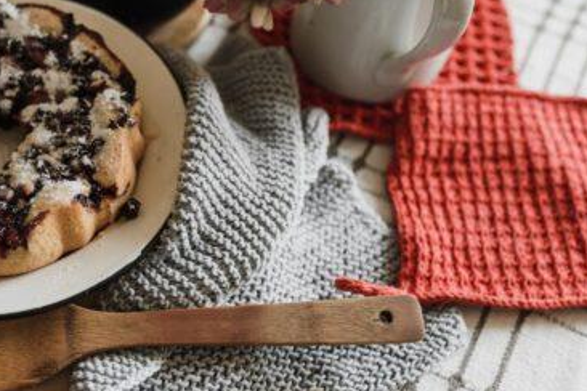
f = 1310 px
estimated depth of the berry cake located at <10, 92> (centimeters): 80.7
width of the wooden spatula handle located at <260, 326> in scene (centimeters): 2.0
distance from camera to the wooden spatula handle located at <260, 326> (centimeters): 74.8
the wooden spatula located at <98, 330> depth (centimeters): 74.6
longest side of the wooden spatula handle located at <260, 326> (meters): 0.196
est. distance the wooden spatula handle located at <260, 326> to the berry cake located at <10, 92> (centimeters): 21.1
